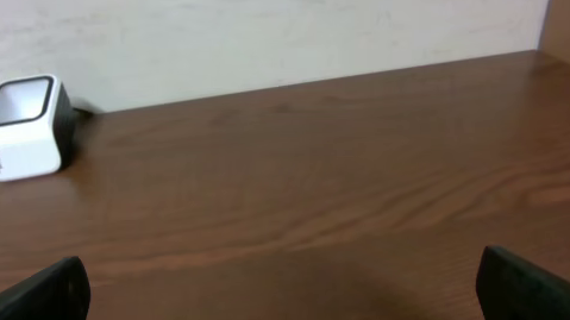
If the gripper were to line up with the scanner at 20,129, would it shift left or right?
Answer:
left
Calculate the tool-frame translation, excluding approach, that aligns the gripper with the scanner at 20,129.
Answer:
It's 11.4 in to the left and 3.6 in down.
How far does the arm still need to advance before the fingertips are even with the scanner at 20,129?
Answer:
Still 13.0 in.
